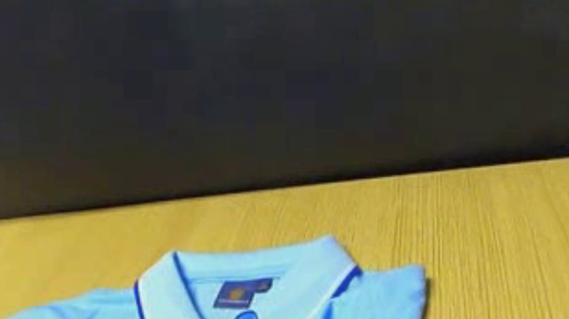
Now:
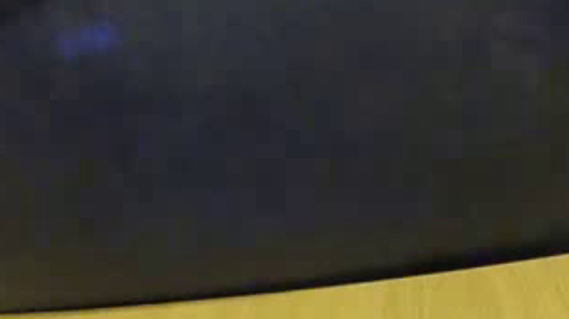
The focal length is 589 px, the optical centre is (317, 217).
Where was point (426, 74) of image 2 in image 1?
[429, 2]
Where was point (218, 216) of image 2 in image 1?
[252, 121]
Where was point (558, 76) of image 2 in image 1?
[544, 6]
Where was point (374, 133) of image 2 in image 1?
[385, 50]
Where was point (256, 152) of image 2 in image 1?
[286, 65]
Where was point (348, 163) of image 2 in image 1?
[364, 75]
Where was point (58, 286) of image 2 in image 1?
[110, 186]
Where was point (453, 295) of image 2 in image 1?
[452, 192]
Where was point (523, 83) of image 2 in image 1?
[513, 11]
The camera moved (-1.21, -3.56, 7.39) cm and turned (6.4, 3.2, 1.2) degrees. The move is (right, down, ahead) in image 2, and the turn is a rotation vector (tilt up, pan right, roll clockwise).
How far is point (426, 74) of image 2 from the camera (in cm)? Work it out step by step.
Match in image 1: (429, 2)
Lens distortion: too large to triangulate
Depth by eye: about 36.4 cm
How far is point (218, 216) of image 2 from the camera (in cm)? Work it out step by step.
Match in image 1: (252, 121)
Lens distortion: too large to triangulate
Depth by eye: about 42.3 cm
